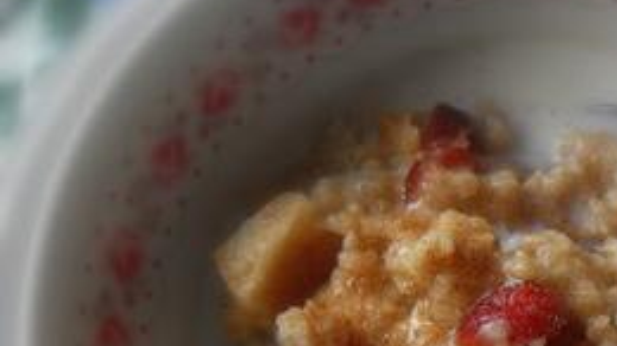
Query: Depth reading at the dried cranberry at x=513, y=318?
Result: 324 mm
